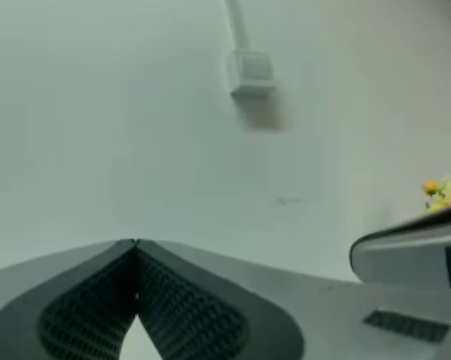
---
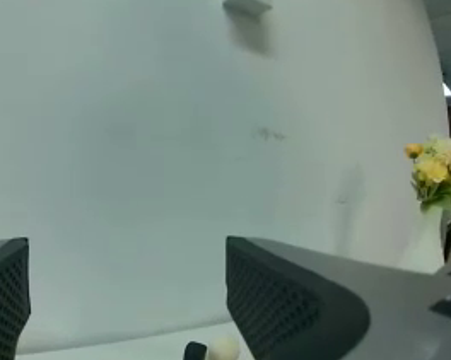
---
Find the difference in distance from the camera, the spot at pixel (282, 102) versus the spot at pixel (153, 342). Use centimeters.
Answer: ~14.2 centimeters
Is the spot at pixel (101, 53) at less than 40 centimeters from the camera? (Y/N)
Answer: Y
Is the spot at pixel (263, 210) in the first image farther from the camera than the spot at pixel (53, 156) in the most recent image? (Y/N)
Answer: Y
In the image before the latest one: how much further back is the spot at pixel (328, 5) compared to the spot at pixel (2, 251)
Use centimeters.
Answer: ~37.9 centimeters
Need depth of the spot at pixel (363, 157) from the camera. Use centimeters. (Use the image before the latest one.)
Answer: ~68.5 centimeters
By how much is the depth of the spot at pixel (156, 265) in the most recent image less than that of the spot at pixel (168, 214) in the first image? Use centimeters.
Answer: 10.2 centimeters
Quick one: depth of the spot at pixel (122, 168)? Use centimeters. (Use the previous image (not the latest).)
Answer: ~42.2 centimeters
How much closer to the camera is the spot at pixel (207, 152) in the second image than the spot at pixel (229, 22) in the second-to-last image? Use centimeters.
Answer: 14.9 centimeters
